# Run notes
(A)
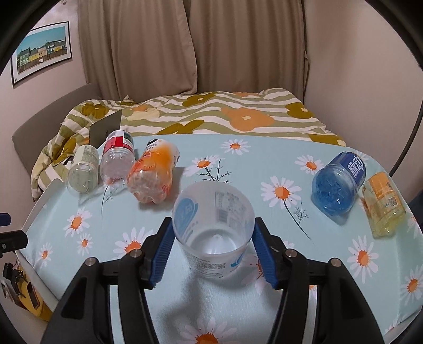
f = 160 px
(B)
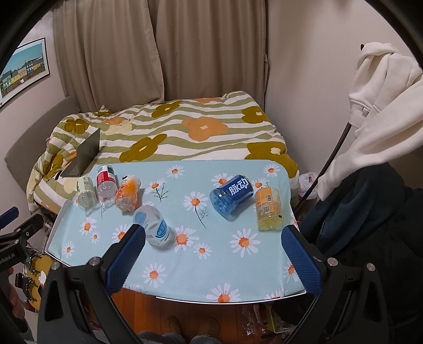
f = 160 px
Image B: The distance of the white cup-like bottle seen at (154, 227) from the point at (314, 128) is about 34 in.
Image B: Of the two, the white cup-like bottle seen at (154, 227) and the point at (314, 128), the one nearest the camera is the white cup-like bottle seen at (154, 227).
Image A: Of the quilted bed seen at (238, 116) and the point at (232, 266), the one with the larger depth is the quilted bed seen at (238, 116).
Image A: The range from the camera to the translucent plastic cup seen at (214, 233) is 7 in.
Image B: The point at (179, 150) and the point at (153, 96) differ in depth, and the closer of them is the point at (179, 150).
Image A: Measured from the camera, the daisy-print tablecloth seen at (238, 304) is 5 in away.
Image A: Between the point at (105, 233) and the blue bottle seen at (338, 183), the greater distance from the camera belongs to the point at (105, 233).
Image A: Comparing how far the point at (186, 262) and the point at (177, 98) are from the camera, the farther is the point at (177, 98).
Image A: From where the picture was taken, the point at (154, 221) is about 8 in away.
